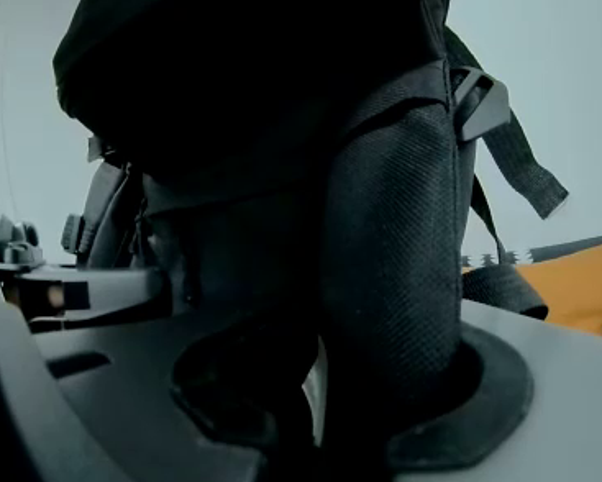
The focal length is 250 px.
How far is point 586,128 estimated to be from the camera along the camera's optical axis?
28.3cm

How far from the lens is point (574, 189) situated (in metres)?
0.358

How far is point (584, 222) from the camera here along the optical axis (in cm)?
37.0

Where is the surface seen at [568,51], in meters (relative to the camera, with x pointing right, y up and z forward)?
(0.568, 0.376, 0.229)

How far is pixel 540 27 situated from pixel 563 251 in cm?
55.8

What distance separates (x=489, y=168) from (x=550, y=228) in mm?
232

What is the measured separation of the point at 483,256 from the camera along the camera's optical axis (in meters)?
0.569

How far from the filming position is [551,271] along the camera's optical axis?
0.381m

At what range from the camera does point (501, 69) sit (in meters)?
0.347

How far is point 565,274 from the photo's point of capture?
0.357 m

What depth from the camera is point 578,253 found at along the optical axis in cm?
35.0

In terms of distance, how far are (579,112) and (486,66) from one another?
9.93 inches

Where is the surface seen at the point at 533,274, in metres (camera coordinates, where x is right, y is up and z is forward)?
(0.493, -0.108, 0.408)

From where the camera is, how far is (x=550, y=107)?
0.318m

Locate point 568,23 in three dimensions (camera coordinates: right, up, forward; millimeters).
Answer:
(564, 435, 194)
